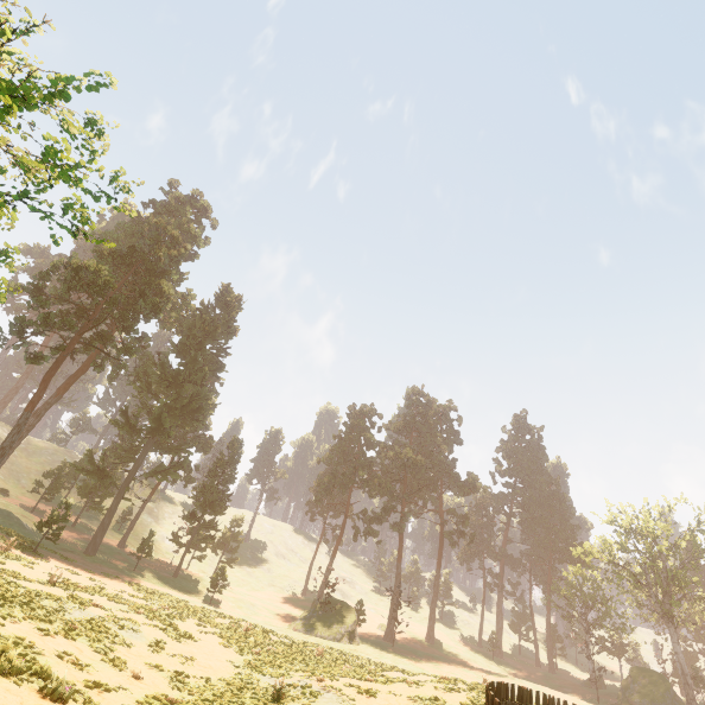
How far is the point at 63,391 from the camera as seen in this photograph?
3938cm

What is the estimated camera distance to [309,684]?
15.0 meters

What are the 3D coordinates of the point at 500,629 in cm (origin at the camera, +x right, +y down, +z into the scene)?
(2413, 4535, 6115)

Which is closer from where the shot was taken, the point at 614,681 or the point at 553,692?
the point at 553,692

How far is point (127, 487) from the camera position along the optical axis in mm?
37427

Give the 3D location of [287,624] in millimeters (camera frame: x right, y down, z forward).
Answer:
(-6778, 28776, 39296)

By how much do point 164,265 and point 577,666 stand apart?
97.5 meters

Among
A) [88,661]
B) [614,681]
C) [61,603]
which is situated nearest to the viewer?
[88,661]

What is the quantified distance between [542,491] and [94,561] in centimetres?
6798

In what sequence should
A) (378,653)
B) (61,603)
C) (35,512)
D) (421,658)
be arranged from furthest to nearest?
(35,512) → (421,658) → (378,653) → (61,603)

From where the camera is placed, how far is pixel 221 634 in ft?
71.1

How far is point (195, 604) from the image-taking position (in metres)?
31.9

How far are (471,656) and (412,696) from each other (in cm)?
4919

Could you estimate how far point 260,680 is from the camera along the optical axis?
52.3ft

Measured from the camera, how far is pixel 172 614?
2270 cm

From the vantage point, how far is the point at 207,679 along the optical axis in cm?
1449

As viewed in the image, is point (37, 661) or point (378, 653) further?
point (378, 653)

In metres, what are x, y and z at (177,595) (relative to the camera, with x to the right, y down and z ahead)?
(-15.86, 22.12, 33.86)

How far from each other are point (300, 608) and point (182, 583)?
20.3 m

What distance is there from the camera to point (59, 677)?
1014 cm

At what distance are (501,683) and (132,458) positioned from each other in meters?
38.6

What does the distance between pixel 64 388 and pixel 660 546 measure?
69.1 meters

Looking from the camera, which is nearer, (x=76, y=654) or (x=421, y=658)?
(x=76, y=654)
